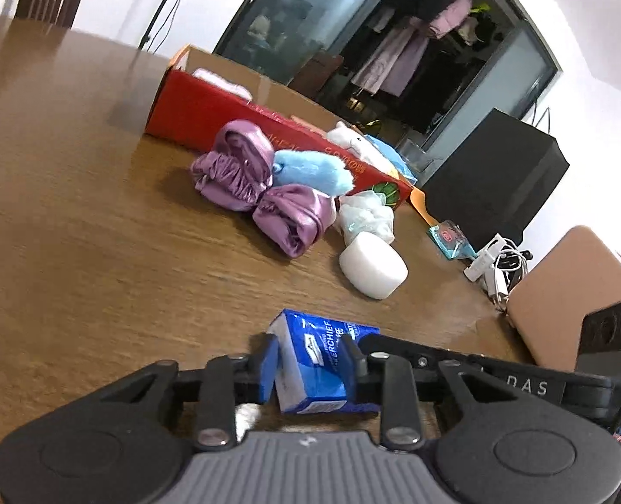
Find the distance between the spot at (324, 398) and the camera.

13.3 cm

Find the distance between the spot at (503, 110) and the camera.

223.8 cm

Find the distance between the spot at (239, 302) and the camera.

19.2 cm

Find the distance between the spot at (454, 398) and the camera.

7.1 cm

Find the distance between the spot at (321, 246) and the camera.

30.4 cm

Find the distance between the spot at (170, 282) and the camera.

17.1 cm

